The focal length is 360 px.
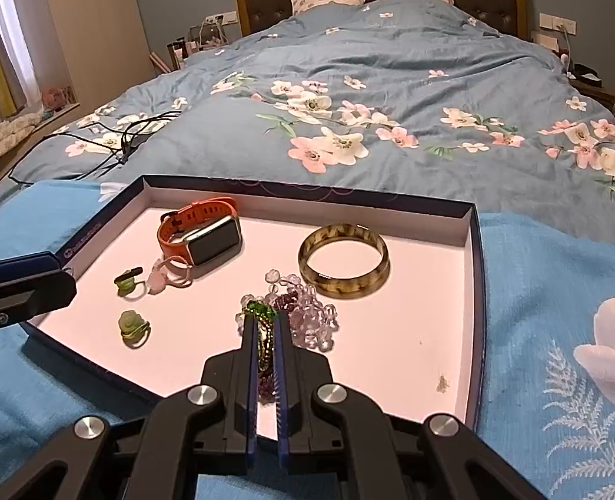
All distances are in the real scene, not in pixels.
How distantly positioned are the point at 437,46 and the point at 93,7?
2.326 m

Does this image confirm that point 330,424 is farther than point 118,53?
No

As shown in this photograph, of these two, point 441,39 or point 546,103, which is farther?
point 441,39

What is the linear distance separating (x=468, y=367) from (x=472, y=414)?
0.117 feet

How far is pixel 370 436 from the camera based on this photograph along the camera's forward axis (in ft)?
0.226

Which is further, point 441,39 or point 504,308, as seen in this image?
point 441,39

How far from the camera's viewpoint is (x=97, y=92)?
2106 millimetres

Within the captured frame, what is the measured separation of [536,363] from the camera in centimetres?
17.2

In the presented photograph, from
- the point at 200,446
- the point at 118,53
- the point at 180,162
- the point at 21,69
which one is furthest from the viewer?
the point at 118,53

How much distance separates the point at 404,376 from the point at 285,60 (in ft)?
3.029

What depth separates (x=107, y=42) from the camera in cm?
203.0

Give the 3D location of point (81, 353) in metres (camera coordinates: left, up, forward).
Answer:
(0.150, -0.072, 0.202)

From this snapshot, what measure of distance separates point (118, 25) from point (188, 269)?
2826 mm

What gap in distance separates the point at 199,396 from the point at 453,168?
52.7cm

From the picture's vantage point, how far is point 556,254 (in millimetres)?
224

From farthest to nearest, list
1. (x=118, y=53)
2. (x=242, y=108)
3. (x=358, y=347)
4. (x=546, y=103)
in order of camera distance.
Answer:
(x=118, y=53), (x=546, y=103), (x=242, y=108), (x=358, y=347)

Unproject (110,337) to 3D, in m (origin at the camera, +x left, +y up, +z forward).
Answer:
(0.131, -0.060, 0.213)

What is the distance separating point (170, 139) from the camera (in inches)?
21.74

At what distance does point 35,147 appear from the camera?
0.795 metres

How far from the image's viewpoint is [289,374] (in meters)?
0.090

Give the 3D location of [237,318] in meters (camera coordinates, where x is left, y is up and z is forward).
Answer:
(0.042, -0.042, 0.213)

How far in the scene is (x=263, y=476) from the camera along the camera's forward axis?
146 millimetres

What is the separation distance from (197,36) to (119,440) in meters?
2.740
